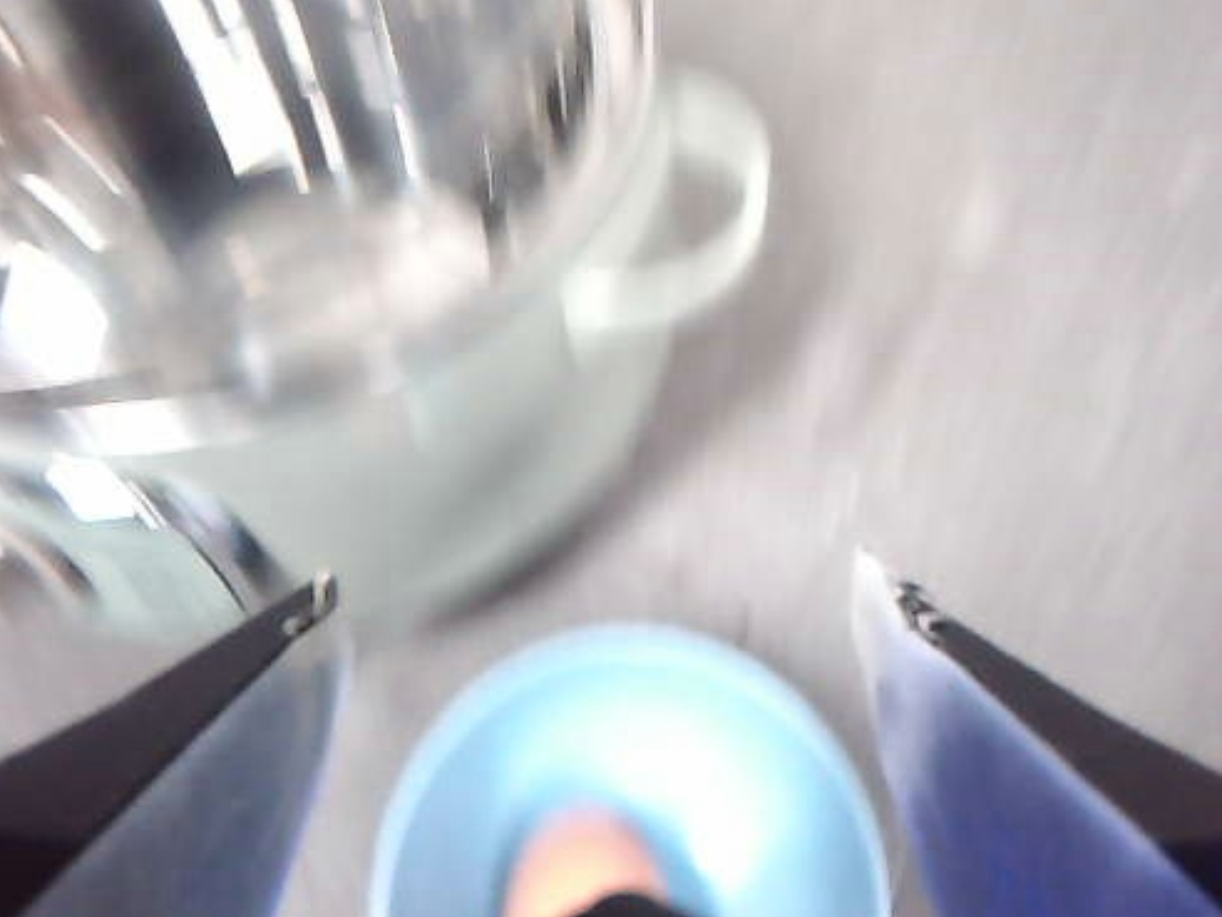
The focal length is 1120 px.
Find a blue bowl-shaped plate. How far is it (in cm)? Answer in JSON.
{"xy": [664, 726], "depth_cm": 30.8}
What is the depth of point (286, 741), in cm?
10.9
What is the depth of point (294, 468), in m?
0.259
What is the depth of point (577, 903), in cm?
28.0
